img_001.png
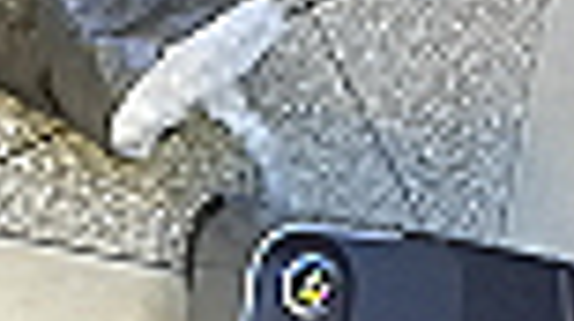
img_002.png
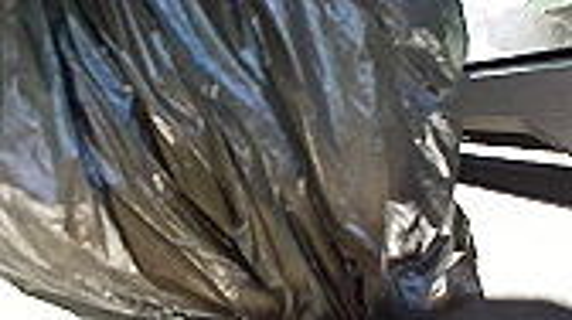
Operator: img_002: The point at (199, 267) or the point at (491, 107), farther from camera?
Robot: The point at (491, 107).
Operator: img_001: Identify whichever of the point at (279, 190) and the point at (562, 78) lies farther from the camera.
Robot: The point at (562, 78).
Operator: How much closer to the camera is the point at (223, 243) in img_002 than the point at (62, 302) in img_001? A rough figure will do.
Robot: 70cm.
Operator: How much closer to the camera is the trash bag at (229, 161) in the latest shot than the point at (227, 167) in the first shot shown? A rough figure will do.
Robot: 78cm.
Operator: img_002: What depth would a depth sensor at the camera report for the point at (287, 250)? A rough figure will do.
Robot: Around 13cm.
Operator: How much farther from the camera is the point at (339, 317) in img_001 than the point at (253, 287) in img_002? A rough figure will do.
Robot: 44cm.
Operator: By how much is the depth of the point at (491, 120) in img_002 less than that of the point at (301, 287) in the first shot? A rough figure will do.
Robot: 38cm.
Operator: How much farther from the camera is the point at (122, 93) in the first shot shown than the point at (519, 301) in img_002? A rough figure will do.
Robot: 55cm.
